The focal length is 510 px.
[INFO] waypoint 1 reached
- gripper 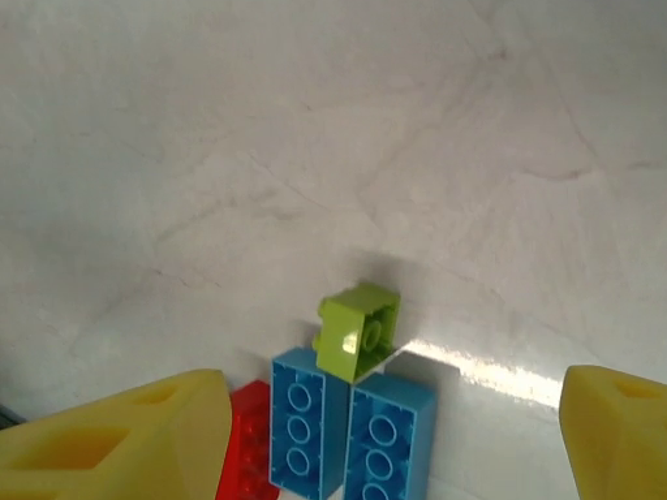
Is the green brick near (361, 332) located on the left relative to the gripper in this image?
yes
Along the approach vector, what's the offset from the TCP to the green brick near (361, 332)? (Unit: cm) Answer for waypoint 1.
9
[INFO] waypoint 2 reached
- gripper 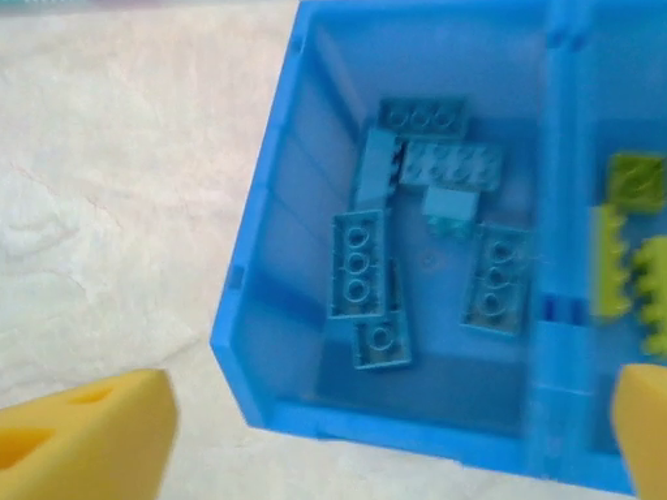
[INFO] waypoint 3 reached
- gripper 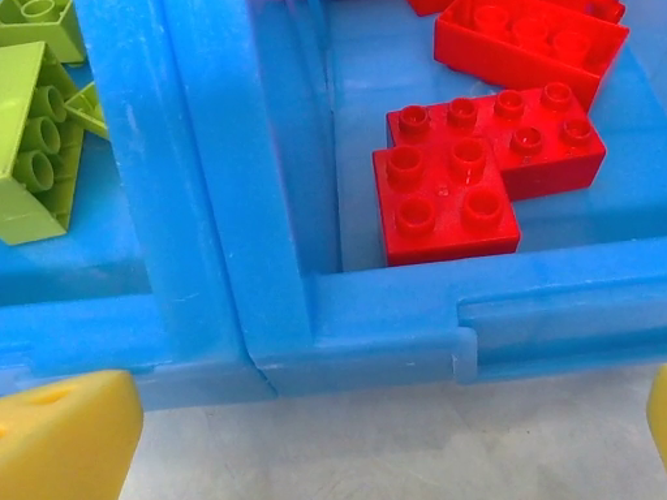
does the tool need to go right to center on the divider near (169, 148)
no
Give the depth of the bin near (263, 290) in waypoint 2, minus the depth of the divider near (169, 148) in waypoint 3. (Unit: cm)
18
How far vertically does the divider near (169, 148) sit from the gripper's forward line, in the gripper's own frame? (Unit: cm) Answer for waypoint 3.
5 up
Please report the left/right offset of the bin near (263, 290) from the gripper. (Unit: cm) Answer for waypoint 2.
6 left
